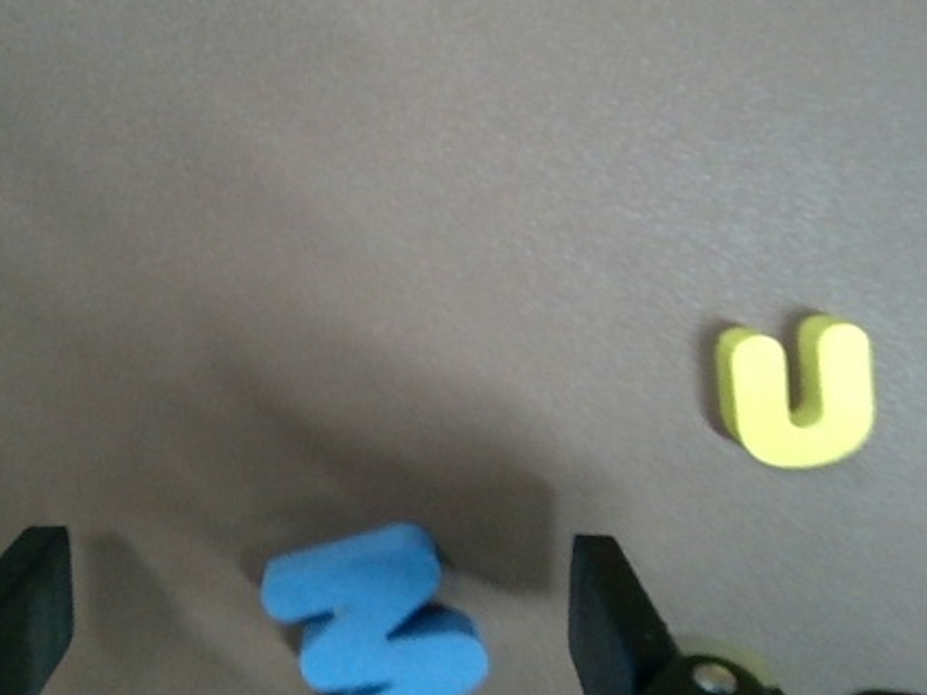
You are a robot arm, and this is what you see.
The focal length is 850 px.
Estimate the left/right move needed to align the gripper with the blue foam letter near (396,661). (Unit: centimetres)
1.4 cm right.

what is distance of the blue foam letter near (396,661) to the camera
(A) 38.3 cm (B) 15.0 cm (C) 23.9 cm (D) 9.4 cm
B

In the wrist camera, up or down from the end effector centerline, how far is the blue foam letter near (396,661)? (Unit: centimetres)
0.8 cm down.

